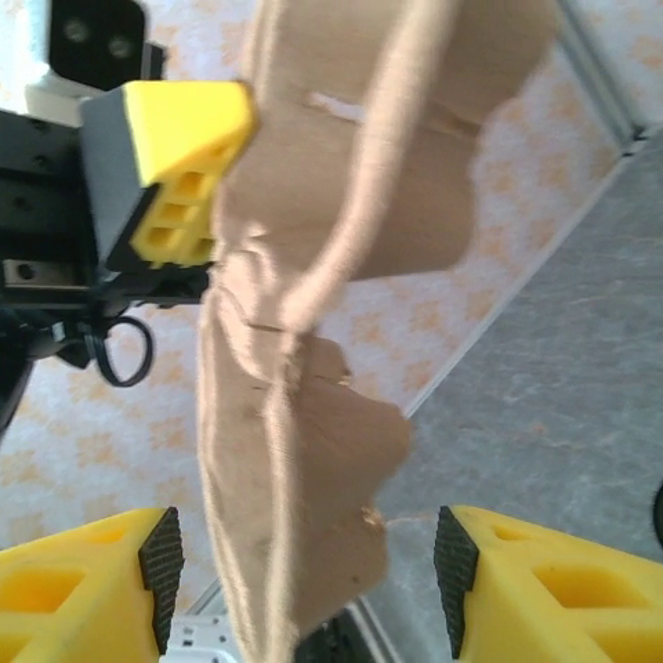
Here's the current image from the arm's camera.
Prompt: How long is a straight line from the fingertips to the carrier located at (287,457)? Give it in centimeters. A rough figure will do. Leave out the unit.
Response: 3

